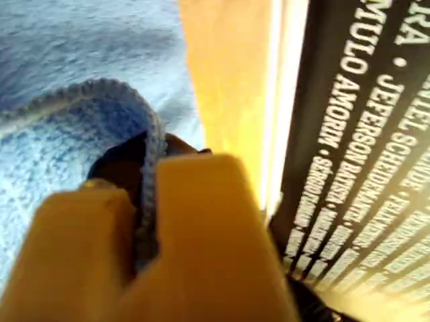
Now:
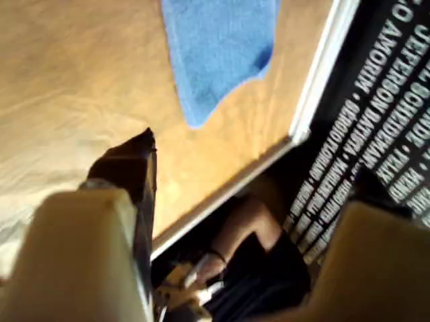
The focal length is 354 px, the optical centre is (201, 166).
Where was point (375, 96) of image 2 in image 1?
[348, 150]
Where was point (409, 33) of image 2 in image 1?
[373, 86]
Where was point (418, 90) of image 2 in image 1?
[403, 139]
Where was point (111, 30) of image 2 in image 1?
out of view
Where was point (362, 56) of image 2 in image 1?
[319, 114]
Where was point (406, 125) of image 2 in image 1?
[397, 173]
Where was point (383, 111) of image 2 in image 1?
[364, 163]
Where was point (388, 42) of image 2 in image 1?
[348, 97]
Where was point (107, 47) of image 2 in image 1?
out of view
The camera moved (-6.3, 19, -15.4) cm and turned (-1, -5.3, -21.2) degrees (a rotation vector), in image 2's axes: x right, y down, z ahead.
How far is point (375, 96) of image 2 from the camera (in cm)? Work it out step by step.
In image 1: (348, 150)
Lens distortion: small
Without the rotation = (348, 150) rotated by (1, 5.3, 21.2) degrees = (384, 206)
Shift in y = 206 - 96 = 110 px
Pixels from centre = 206 - 166 = 40 px
Depth = (focal length · move down - pixels from centre · move ahead) / shift = (354 · 19 - 40 · (-15.4)) / 110 = (6726 - (-616)) / 110 = 7342 / 110 = 66.7 cm
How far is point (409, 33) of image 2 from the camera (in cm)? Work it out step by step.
In image 1: (373, 86)
Lens distortion: small
Without the rotation = (373, 86) rotated by (1, 5.3, 21.2) degrees = (435, 153)
Shift in y = 153 - 33 = 120 px
Pixels from centre = 153 - 166 = -13 px
Depth = (focal length · move down - pixels from centre · move ahead) / shift = (354 · 19 - (-13) · (-15.4)) / 120 = (6726 - 200.2) / 120 = 6525.8 / 120 = 54.4 cm
